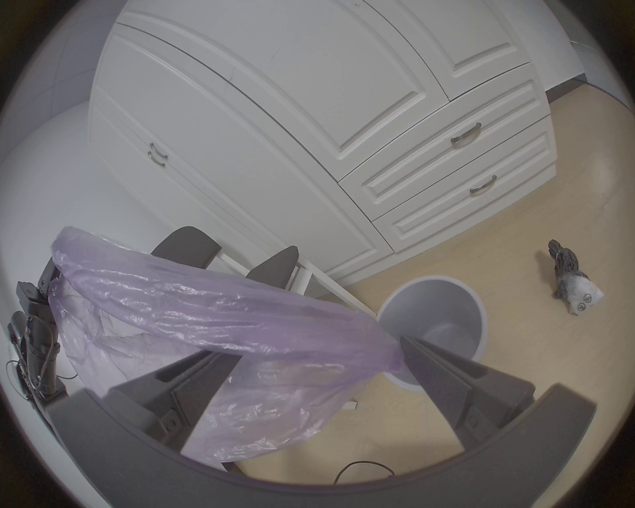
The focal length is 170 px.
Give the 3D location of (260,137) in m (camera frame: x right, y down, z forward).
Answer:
(-0.166, -0.342, 0.429)

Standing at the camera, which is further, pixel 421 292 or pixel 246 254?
pixel 246 254

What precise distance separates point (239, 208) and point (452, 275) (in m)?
0.816

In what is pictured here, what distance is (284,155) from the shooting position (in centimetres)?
46.3

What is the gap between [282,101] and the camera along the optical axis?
1.156 ft

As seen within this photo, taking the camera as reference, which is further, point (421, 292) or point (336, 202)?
point (336, 202)

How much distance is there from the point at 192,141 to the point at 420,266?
964 millimetres

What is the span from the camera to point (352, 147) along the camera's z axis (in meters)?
0.422

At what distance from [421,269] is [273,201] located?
61.5 cm

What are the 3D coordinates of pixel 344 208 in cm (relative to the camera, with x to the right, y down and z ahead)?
(9.2, -15.6, 56.1)

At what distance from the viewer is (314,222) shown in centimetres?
61.9

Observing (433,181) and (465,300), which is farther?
(433,181)

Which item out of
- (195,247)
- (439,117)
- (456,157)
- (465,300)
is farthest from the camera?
(195,247)

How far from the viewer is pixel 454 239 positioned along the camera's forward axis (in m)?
0.559

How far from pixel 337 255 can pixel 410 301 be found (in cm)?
38.8

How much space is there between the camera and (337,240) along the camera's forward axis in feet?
2.182

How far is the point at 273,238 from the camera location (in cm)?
70.7

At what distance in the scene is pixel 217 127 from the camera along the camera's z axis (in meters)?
0.407

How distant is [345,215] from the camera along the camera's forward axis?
581 mm

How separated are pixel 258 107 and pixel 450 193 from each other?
0.635 meters

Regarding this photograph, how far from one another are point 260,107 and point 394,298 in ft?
1.989

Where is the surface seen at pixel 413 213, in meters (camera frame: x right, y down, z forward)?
(0.328, -0.140, 0.529)

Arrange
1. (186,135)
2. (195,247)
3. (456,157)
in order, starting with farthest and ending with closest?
(195,247)
(186,135)
(456,157)
